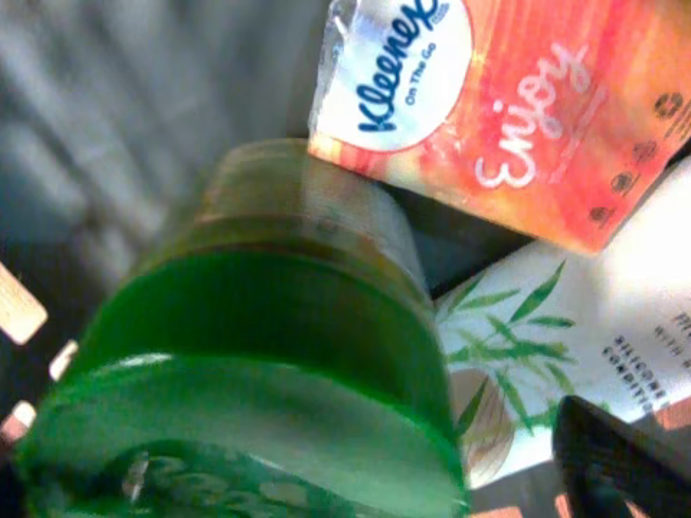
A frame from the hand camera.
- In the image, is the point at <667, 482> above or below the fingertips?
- below
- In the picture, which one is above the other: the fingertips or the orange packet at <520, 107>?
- the orange packet at <520, 107>
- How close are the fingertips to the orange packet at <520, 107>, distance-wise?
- 75 mm
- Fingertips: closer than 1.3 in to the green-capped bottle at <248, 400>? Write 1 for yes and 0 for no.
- 0
